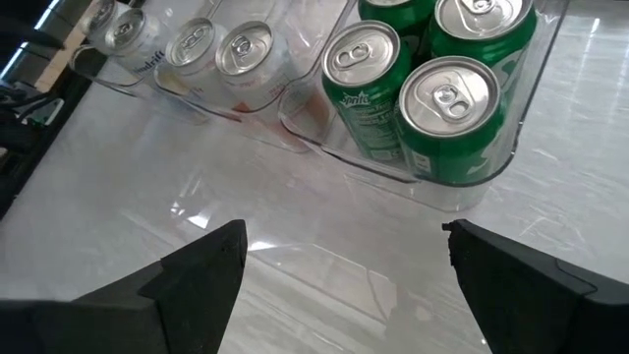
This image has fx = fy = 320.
In pixel coordinates, is x of the green can at (450, 112) minus x of the silver-topped can at (193, 44) positive or negative?
(A) positive (B) negative
-> (A)
Should a planner that only sees the right half of the picture be able to grasp the green can at (450, 112)?
(A) yes (B) no
-> (A)
If the photo is trimmed a little at a time from the top, which of the silver-topped can at (193, 44) or the green can at (450, 112) gets cut off first?
(A) the green can (B) the silver-topped can
-> (B)
Reading the picture as a north-up map, is the green can at (450, 112) further south than the silver-topped can at (193, 44)?
(A) no (B) yes
-> (B)
